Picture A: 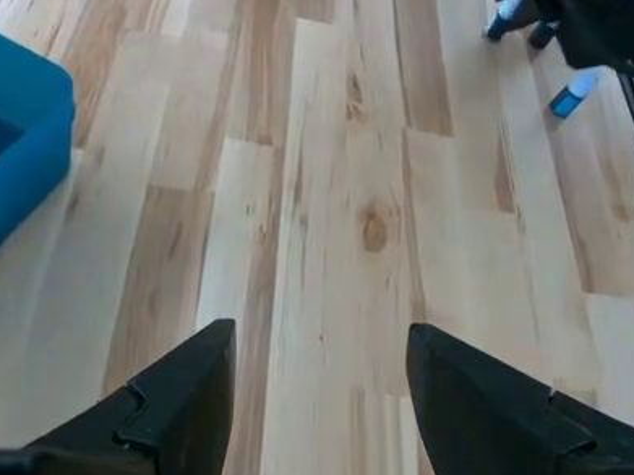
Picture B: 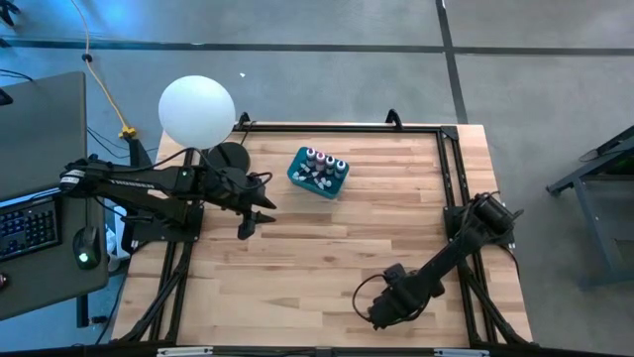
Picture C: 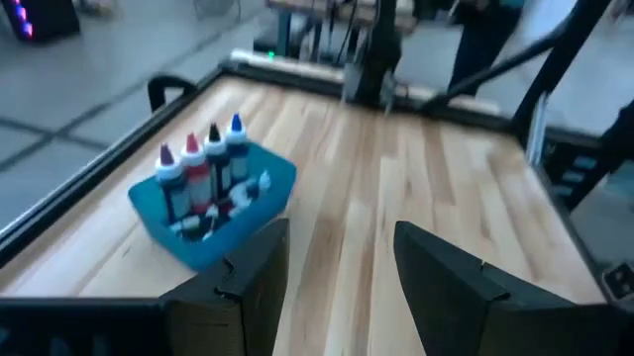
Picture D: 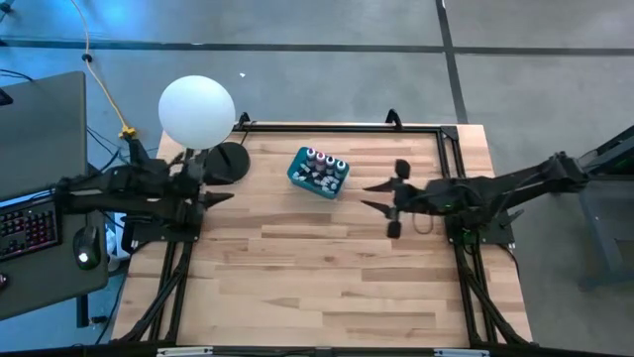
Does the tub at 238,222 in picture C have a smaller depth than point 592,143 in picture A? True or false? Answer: true
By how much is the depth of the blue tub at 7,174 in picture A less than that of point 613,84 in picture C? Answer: 302.4 centimeters
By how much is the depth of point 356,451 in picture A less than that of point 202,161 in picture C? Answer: 11.1 centimeters
